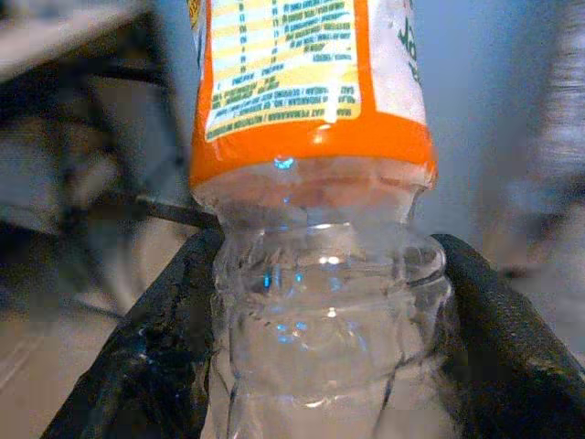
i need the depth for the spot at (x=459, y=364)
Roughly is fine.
0.07 m.
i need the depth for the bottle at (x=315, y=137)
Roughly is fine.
0.06 m.
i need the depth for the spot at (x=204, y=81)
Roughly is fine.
0.07 m.
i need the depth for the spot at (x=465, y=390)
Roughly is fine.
0.07 m.
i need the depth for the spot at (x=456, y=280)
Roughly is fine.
0.07 m.
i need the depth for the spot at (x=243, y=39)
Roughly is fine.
0.07 m.
